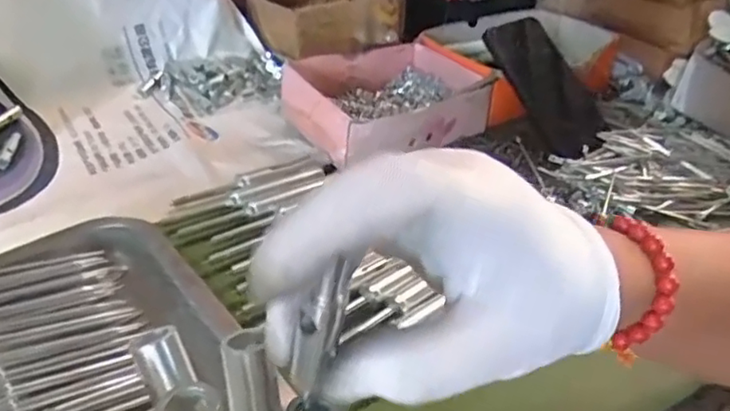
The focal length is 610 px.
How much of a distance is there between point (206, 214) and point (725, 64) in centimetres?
52.1

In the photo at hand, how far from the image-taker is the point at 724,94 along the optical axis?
599 mm

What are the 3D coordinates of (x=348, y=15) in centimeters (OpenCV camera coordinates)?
(-1.8, -21.2, 67.9)

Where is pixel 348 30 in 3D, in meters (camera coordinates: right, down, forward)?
(-0.018, -0.197, 0.687)

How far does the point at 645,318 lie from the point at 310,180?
0.332 m

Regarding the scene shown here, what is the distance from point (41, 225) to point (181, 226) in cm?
10.8

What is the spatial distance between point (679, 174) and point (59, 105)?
0.616 m

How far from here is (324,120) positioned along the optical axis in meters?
0.543

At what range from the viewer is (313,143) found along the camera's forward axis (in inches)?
22.40

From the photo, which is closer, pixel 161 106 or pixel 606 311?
pixel 606 311

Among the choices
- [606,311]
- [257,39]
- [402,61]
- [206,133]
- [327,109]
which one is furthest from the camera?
[257,39]

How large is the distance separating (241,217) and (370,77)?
0.819ft

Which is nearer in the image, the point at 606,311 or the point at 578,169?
the point at 606,311

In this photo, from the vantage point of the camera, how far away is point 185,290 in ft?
1.315

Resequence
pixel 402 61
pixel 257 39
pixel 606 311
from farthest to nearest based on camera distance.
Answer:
pixel 257 39, pixel 402 61, pixel 606 311

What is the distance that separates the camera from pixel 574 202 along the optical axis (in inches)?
20.64

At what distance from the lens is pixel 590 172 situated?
535 mm

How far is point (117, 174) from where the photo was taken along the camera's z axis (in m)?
0.554

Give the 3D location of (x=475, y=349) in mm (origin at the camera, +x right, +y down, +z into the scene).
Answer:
(33, 43, 180)

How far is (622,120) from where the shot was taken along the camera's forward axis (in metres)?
0.647

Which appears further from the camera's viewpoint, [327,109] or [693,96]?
[693,96]

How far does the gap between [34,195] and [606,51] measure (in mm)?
607

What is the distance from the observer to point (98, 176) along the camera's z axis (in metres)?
0.553
